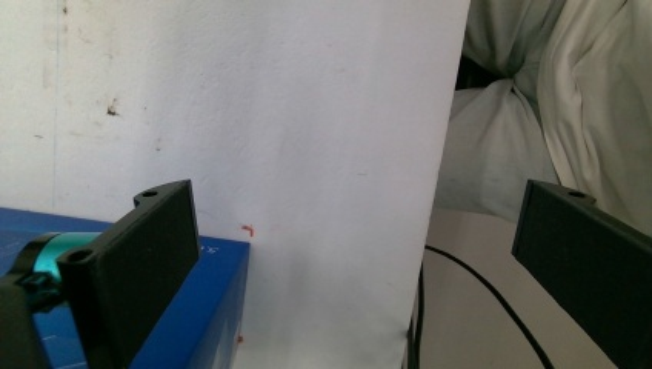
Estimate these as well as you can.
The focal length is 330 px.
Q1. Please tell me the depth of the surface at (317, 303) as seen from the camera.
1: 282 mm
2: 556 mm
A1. 1

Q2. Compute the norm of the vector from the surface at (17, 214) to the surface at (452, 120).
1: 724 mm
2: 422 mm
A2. 2

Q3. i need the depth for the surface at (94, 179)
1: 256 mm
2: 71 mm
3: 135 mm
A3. 1

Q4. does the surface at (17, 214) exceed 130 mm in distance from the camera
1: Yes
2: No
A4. 1

